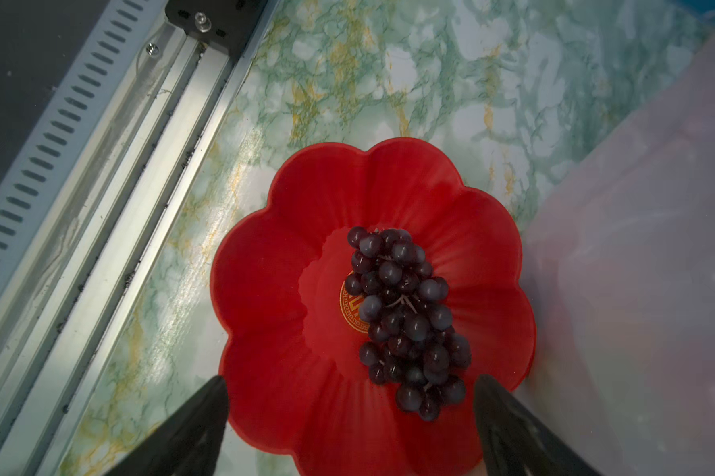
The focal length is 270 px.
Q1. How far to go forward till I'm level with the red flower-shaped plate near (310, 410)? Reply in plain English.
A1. 2.6 inches along the approach axis.

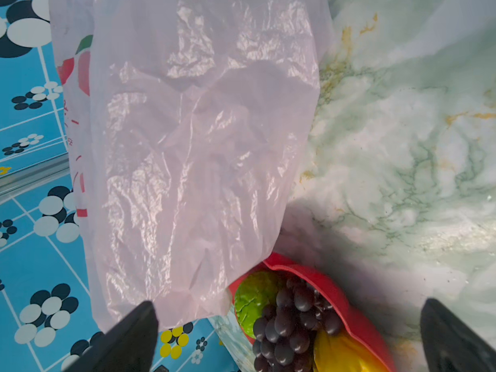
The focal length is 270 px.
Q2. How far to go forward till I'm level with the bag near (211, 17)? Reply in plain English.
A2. 4.0 inches along the approach axis.

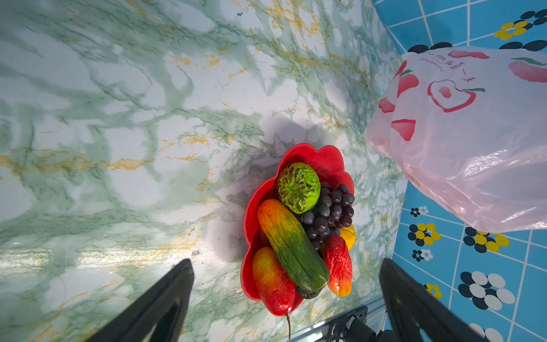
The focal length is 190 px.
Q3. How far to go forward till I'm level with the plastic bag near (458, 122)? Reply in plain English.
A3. 6.4 inches along the approach axis.

